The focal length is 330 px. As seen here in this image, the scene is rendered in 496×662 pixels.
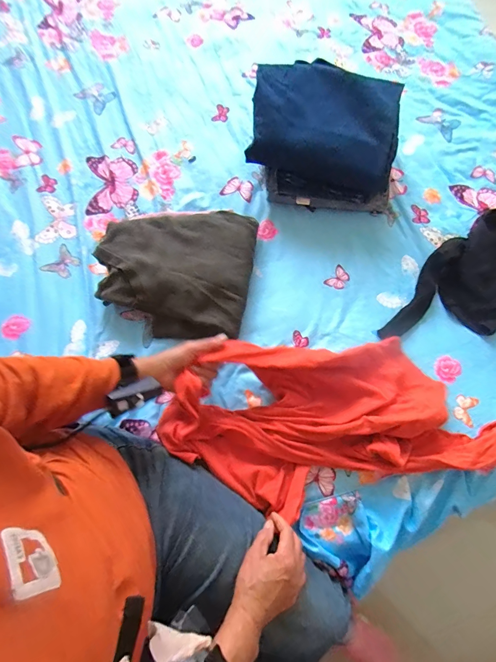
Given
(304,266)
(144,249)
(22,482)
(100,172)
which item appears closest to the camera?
(22,482)

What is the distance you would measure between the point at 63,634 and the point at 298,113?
0.809 metres

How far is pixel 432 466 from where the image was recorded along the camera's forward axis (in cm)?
53.8

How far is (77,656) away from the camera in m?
0.175

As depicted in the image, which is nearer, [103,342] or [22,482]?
[22,482]

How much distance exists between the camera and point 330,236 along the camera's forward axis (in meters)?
0.710

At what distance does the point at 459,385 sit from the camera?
0.607m

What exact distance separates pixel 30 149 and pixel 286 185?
2.070 ft

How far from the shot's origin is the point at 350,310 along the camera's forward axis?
2.151 feet

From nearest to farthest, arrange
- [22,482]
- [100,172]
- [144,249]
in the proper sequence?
[22,482], [144,249], [100,172]

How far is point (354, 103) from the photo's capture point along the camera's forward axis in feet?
2.130

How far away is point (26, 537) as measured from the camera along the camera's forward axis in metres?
0.187

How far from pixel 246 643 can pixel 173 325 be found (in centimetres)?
45.7

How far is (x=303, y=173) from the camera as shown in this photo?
0.664 meters

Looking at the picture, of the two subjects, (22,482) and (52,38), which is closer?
(22,482)

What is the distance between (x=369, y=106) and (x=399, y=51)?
493mm

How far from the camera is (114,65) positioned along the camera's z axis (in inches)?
34.87

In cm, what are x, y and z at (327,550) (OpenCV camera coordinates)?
(12.8, 35.2, 52.3)

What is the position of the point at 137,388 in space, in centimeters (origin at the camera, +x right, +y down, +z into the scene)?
(-14.8, 7.7, 43.8)

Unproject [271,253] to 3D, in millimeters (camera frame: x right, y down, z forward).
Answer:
(51, -166, 697)

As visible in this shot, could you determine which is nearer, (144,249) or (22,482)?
(22,482)

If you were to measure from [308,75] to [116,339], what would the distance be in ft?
2.165

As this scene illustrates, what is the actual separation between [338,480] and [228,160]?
2.339 feet
